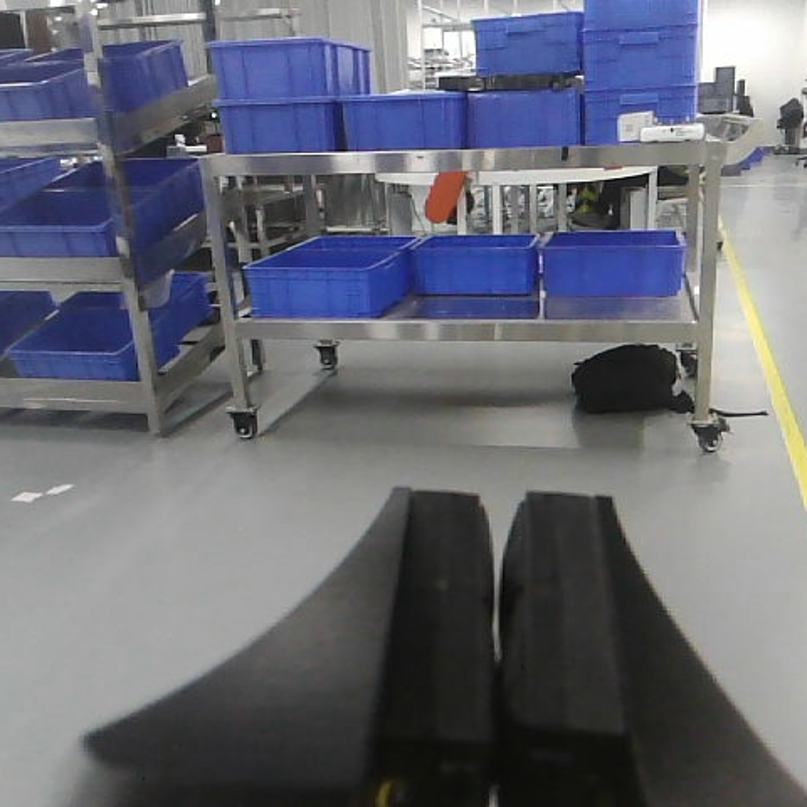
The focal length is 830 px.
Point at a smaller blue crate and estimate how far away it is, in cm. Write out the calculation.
Location: (619, 261)
Endpoints: (613, 231), (613, 296)
Span in the image = 296 - 231 = 65 px
Physical span ~ 19.0 cm
Distance = focal length * physical span / span in the image = 830 * 19.0 / 65 = 242.6 cm
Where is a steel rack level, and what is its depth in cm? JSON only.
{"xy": [683, 320], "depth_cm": 221.5}
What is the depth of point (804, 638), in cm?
161.5
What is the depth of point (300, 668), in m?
0.072
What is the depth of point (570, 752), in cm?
6.9
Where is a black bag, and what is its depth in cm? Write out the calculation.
Location: (631, 377)
Endpoints: (572, 379), (676, 379)
Span in the image = 676 - 572 = 104 px
Physical span ~ 32.3 cm
Distance = focal length * physical span / span in the image = 830 * 32.3 / 104 = 257.8 cm
